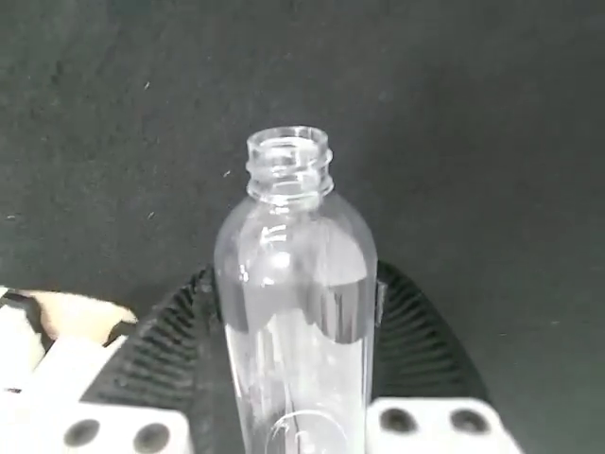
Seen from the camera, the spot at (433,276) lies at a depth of 208 mm.
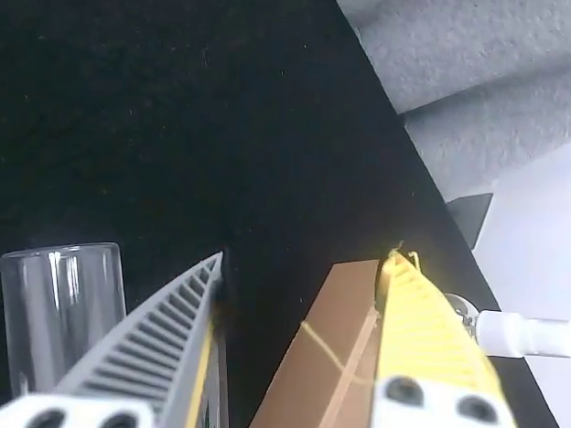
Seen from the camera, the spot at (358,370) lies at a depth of 223 mm.
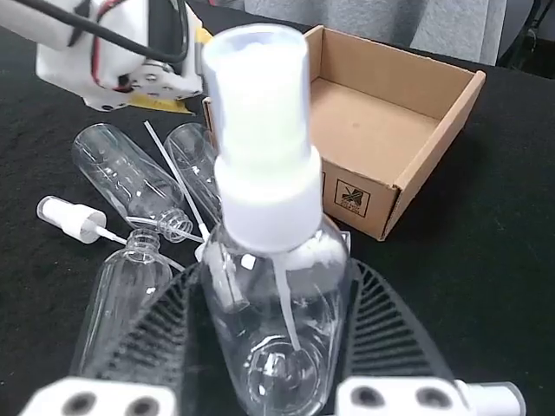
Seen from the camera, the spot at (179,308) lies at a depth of 105 mm.
